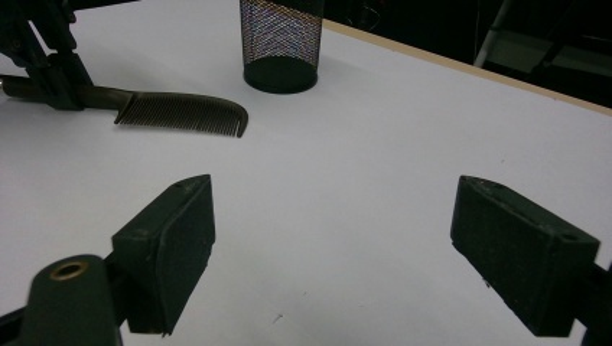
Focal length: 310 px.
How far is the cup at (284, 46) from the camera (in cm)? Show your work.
True span ≈ 7.6 cm
Endpoints: (243, 46), (319, 46)
Span in pixels = 319 - 243 = 76 px
Depth = focal length · true span / span in pixels = 310 · 7.6 / 76 = 31.0 cm
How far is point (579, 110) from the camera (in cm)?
34.1
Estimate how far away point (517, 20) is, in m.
1.391
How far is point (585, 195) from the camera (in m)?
0.241
